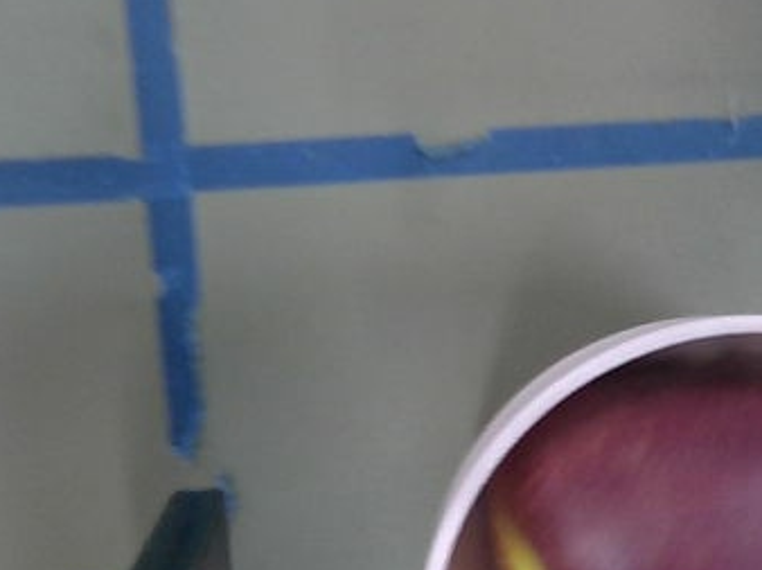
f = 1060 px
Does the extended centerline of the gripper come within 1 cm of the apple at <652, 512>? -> no
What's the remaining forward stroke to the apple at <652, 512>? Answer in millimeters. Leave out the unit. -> 31
